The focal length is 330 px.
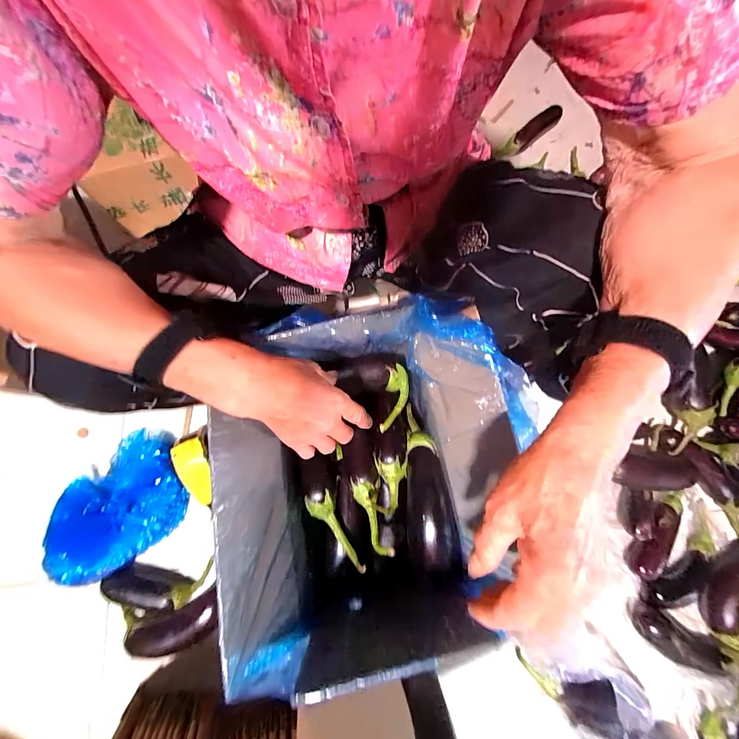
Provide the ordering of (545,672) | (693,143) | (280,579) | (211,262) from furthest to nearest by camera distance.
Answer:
(545,672), (211,262), (280,579), (693,143)

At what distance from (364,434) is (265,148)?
306 millimetres

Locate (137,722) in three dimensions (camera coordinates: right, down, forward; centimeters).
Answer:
(-33.9, 51.6, 47.7)

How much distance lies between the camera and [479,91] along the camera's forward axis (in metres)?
0.25

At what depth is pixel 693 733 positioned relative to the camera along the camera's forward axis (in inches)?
20.96

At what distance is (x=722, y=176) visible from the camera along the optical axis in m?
0.19

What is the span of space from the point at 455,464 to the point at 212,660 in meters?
0.60

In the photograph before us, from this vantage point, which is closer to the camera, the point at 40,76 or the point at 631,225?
the point at 40,76

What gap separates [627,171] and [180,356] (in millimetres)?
360

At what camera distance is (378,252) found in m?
0.45

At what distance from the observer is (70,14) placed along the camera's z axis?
0.15 meters

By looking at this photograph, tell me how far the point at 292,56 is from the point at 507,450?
0.34 meters

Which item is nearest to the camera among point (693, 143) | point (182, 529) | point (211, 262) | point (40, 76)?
point (40, 76)

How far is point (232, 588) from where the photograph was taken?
0.932 ft

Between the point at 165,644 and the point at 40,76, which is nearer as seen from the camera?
the point at 40,76

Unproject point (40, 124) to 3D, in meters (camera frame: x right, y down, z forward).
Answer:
(-0.191, -0.142, 0.190)

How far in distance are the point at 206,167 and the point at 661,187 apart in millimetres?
320

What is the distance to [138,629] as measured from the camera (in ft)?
1.83

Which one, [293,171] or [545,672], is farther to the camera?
[545,672]

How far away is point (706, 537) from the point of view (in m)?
0.60

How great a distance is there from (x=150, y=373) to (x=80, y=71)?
193 millimetres

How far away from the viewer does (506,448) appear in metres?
0.32

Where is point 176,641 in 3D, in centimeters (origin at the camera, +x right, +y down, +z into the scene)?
(-31.6, 44.5, 53.5)
